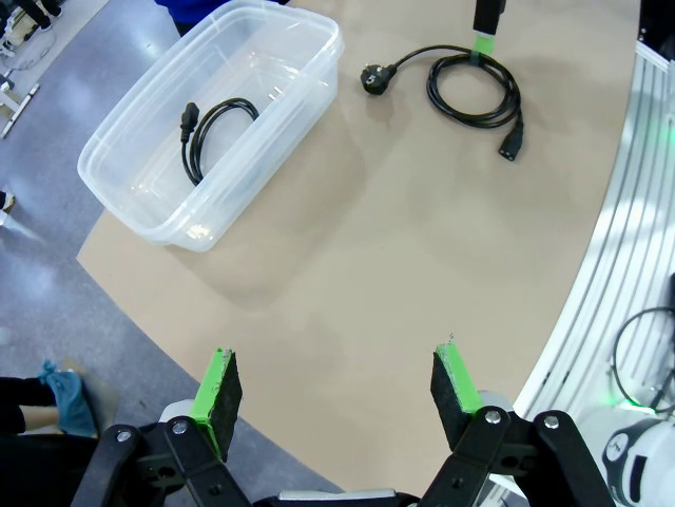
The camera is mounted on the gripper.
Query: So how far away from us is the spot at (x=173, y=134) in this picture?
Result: Looks like 19.6 inches.
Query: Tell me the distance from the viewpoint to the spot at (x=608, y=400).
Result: Roughly 17.9 inches.
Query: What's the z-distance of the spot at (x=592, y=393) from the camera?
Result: Estimated at 18.6 inches.
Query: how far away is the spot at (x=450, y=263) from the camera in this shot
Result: 16.3 inches from the camera.
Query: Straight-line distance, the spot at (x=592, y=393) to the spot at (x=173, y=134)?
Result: Around 29.1 inches.
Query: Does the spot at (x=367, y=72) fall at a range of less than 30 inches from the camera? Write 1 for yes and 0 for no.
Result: 1
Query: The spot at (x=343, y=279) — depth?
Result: Looks like 16.8 inches.
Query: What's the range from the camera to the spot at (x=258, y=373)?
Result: Maybe 16.1 inches.
